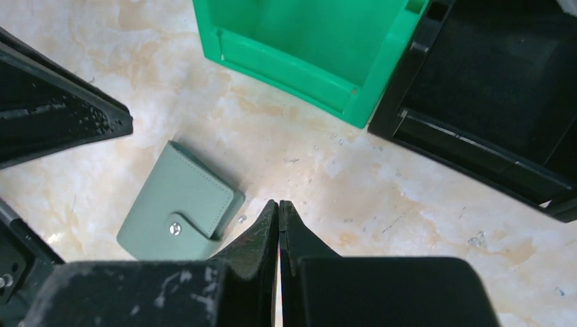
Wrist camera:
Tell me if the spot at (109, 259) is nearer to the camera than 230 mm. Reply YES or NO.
NO
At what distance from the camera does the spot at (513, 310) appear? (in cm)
19.7 cm
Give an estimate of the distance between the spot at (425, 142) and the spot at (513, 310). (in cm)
13.7 cm
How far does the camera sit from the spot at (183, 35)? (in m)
0.241 m
